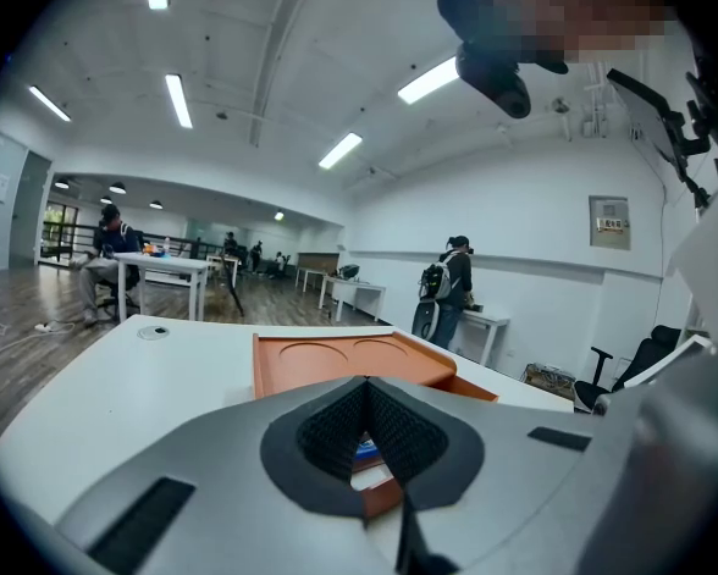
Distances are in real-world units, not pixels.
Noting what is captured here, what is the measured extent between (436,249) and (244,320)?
298.4cm

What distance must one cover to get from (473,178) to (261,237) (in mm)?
5540

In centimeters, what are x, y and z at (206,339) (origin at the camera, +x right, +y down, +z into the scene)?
(-29.8, 10.3, 29.7)

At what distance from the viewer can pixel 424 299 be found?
1768 mm

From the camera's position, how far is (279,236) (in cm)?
545.3

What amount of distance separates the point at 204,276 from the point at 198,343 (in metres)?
2.04

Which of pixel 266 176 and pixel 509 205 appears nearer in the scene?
pixel 509 205

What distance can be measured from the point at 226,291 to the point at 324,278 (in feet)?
6.99

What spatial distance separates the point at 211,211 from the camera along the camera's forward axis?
4270mm

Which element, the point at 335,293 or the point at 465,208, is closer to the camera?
the point at 465,208

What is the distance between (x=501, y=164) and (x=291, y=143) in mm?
3835

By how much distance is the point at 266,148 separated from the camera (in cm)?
334.2

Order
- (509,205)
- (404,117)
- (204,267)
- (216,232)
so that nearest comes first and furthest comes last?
(204,267) < (509,205) < (404,117) < (216,232)

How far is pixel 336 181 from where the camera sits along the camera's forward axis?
4.48 meters

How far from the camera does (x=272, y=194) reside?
12.257 ft

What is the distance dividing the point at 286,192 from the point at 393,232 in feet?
8.75

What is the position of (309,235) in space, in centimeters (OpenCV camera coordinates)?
(-160.2, -169.9, 575.6)

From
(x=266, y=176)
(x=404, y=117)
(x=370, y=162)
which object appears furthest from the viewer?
(x=266, y=176)

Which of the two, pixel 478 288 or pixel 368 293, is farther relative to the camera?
pixel 368 293

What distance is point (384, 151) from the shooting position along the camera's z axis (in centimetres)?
301.5

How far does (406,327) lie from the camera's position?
3155 mm

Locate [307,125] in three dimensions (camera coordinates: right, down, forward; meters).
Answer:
(-0.945, -2.898, 2.605)

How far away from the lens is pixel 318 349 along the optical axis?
8.73 inches
